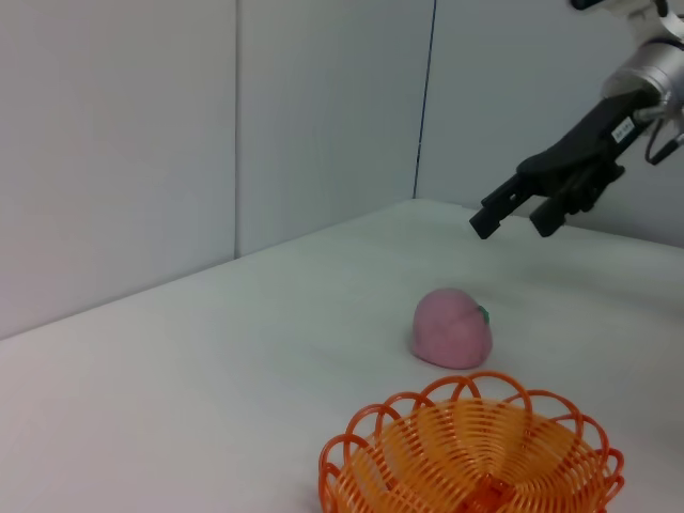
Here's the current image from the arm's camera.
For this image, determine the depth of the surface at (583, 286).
0.651 m.
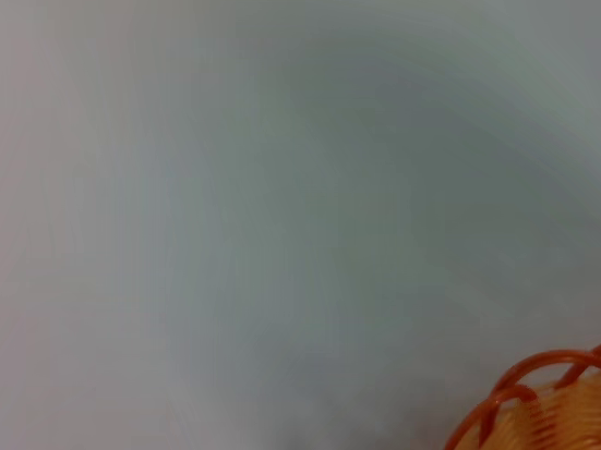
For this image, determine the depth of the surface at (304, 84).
0.270 m.
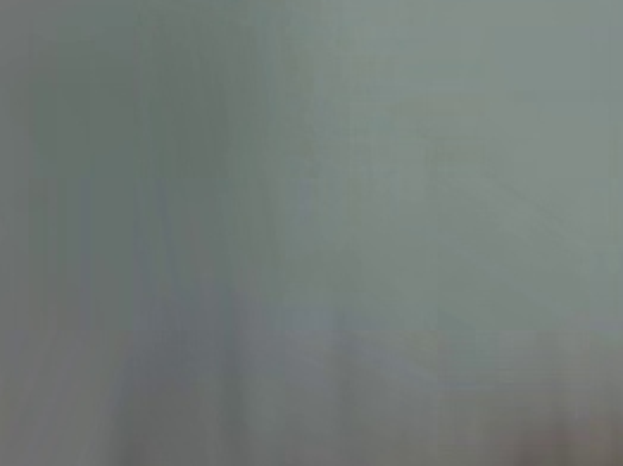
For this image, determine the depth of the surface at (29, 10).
0.191 m.
